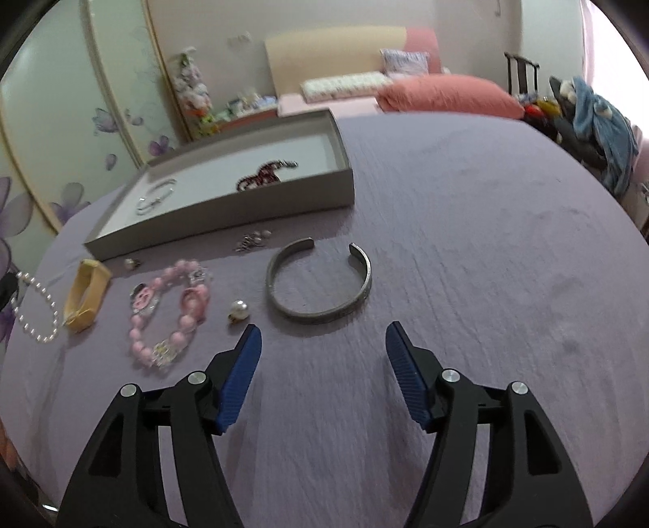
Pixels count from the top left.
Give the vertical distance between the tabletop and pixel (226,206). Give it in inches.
Its height is 0.9 inches.
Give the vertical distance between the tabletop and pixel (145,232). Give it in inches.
Its height is 0.8 inches.
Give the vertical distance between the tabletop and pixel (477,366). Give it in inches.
It's 0.0 inches up.
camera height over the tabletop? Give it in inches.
The camera is at 5.0 inches.
